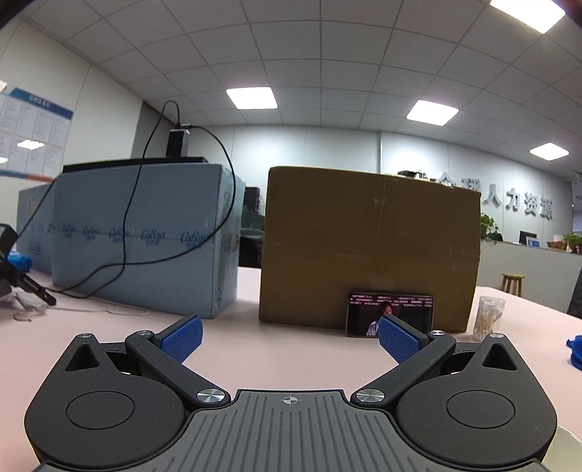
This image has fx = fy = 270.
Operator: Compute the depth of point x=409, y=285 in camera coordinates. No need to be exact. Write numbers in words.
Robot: nineteen inches
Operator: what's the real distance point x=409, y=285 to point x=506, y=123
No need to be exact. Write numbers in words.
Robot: one hundred fifty-six inches
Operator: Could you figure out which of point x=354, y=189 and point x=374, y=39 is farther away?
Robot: point x=374, y=39
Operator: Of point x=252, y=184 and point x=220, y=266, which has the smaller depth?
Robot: point x=220, y=266
